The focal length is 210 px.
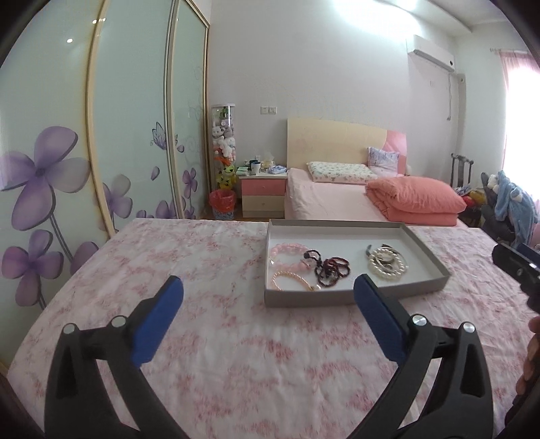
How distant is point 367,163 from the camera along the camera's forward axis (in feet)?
6.99

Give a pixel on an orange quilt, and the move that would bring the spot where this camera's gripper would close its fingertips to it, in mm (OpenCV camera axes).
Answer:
[415, 199], offset (921, -164, 934)

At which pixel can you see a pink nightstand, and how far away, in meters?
(263, 198), 2.058 meters

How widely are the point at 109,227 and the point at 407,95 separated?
3090mm

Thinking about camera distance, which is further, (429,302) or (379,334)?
(429,302)

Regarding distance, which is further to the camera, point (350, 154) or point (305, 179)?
point (350, 154)

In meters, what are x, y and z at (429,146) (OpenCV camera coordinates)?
(2.177, -1.000, 2.060)

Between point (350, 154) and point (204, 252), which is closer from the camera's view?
point (204, 252)

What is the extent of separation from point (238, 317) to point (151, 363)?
5.18 inches

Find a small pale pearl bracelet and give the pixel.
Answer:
[292,280]

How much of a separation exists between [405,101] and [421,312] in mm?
2693

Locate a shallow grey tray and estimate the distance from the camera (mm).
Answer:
[332, 298], 255 mm

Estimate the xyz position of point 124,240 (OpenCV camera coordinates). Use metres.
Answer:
(-0.343, 0.048, 0.404)

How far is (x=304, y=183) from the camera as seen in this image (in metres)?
1.77

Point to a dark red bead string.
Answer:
(329, 268)

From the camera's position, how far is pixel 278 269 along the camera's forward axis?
1.102 feet

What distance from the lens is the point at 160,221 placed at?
49.5 cm

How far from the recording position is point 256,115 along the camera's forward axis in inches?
79.75

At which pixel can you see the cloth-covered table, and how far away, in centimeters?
(203, 338), 21.5 centimeters

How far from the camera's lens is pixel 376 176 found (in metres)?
1.77

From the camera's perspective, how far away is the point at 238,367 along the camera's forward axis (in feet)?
0.60

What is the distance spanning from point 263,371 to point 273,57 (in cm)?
245.6

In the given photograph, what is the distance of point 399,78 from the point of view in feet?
5.62
